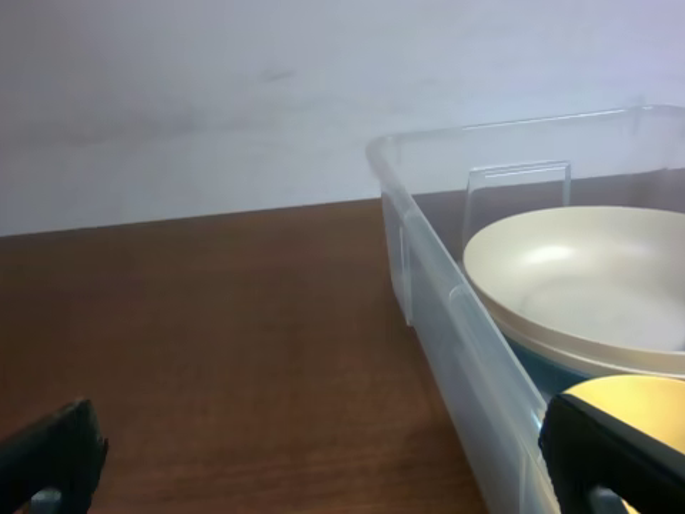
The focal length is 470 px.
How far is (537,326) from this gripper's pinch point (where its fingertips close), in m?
0.228

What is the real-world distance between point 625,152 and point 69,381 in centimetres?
51.8

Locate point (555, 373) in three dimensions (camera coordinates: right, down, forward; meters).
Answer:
(0.138, 0.076, 0.304)

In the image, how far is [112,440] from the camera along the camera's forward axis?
1.028ft

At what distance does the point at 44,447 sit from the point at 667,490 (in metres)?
0.095

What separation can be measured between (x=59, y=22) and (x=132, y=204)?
0.757 ft

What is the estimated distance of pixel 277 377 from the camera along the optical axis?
356mm

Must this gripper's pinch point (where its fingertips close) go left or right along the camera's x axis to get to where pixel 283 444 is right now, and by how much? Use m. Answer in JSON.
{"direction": "left", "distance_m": 0.035}

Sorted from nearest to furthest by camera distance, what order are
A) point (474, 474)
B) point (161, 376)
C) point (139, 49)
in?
1. point (474, 474)
2. point (161, 376)
3. point (139, 49)

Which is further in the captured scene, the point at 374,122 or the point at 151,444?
the point at 374,122

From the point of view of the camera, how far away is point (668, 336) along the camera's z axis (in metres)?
0.329

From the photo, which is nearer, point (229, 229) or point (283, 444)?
point (283, 444)

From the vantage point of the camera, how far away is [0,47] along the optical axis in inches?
21.02

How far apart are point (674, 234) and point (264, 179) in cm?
45.4

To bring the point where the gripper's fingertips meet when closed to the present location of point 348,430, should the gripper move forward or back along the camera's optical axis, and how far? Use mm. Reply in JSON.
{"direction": "forward", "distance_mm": 214}

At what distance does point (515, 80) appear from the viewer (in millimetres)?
584

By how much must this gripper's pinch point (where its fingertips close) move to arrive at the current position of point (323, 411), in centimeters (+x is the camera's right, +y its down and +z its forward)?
(-1.0, 7.4, 22.8)

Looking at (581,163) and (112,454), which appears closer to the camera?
(112,454)

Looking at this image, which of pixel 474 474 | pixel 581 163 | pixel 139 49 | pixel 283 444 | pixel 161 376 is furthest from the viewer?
pixel 139 49

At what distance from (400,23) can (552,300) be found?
0.369 m

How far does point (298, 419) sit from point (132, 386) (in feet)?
0.463

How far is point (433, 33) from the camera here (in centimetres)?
55.4

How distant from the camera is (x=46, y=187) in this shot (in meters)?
0.610

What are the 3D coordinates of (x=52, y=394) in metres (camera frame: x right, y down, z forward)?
(-0.230, 0.109, 0.356)

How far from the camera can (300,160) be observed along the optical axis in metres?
0.615

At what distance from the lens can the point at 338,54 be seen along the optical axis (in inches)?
22.03

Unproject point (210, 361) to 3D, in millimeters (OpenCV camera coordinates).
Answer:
(-109, 86, 376)
